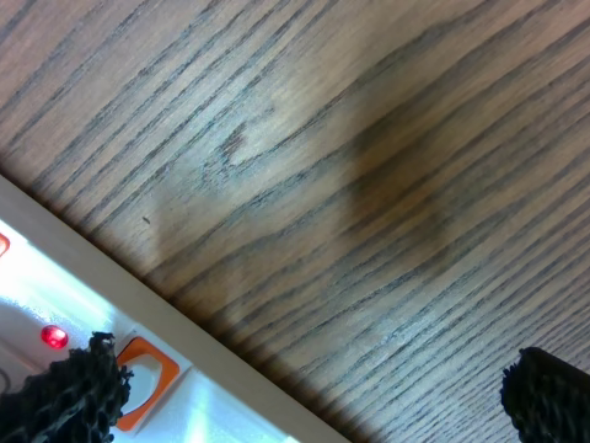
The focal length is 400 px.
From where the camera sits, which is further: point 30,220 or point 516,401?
point 30,220

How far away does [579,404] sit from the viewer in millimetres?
69

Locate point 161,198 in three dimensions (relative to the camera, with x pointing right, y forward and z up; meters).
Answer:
(-0.039, 0.120, 0.007)

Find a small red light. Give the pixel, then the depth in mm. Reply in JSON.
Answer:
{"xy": [53, 335], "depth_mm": 105}

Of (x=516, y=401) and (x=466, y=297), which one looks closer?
(x=516, y=401)

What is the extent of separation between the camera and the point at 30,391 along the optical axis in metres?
0.07

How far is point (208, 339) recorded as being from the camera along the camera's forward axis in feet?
0.41

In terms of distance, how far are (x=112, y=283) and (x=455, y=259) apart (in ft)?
0.33

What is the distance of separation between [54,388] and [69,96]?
0.08m

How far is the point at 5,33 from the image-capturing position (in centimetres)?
11.3

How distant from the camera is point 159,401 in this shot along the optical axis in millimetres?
110

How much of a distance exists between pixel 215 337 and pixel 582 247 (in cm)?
11.7

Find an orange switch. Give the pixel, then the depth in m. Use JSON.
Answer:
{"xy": [143, 363], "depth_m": 0.109}

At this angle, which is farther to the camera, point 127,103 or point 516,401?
point 127,103

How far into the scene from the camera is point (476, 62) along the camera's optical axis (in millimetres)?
105

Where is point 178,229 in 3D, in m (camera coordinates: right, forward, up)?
(-0.034, 0.122, -0.002)

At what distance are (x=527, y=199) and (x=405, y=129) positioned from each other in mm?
43

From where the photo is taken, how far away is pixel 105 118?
0.12 m

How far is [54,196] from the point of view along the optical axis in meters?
0.12
